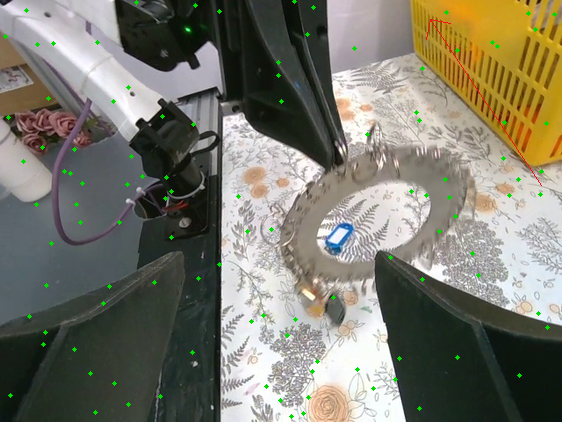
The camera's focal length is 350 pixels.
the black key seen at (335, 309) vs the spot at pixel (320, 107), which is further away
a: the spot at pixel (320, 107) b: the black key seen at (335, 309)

b

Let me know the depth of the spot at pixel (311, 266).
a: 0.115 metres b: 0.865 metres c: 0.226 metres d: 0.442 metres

c

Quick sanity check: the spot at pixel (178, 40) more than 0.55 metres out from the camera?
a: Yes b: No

b

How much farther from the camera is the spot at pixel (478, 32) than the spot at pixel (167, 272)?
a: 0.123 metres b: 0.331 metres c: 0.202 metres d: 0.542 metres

b

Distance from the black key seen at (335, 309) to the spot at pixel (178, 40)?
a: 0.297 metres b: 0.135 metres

a

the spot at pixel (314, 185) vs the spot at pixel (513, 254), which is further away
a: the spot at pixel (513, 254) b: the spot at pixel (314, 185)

a

